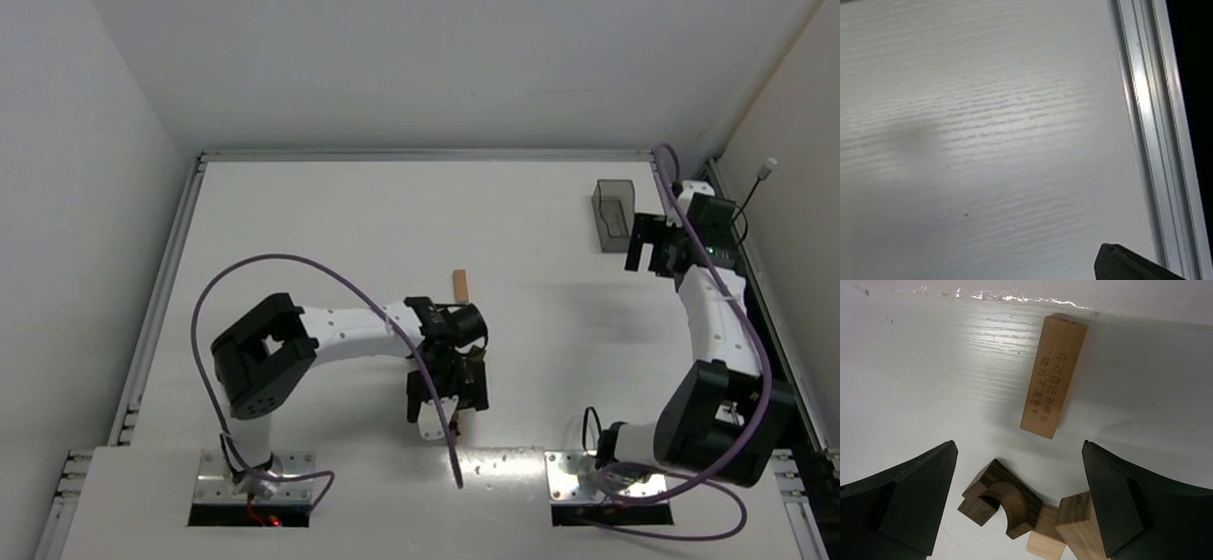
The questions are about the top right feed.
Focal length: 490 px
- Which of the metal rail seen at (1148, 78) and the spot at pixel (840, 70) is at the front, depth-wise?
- The spot at pixel (840, 70)
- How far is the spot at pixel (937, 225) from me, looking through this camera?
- 29.2 cm
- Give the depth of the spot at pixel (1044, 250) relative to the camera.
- 30.6 cm
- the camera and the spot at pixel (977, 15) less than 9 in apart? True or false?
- False
